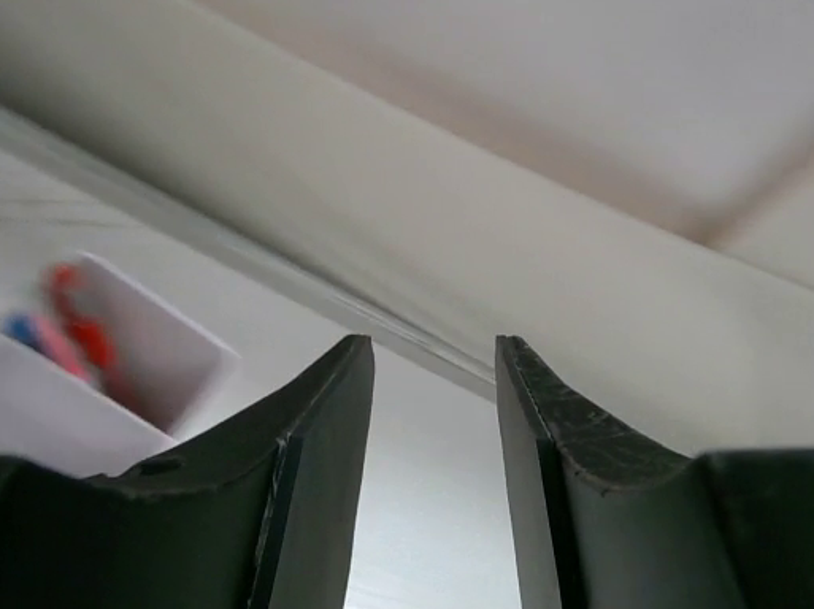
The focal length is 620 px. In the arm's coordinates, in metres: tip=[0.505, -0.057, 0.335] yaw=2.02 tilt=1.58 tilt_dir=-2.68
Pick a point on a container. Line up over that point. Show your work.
Container: pixel (95, 397)
Where the gripper would land: (101, 597)
Error right in the image: about -0.050 m
Error up in the image: about 0.065 m
Image right, in the arm's axes = (cos(yaw), sin(yaw)) = (cos(2.02), sin(2.02)) = (-0.434, 0.901)
Image up, in the arm's axes = (-sin(yaw), cos(yaw)) = (-0.901, -0.434)
Move = error right * image right + error up * image up = -0.050 * (-0.434, 0.901) + 0.065 * (-0.901, -0.434) = (-0.037, -0.073) m
New position = tip + move = (0.505, -0.057) + (-0.037, -0.073) = (0.468, -0.130) m
Distance to move = sqrt((-0.037)^2 + (-0.073)^2) = 0.082 m
Lined up before the move (within 0.02 m)? 0.082 >= 0.02, so no
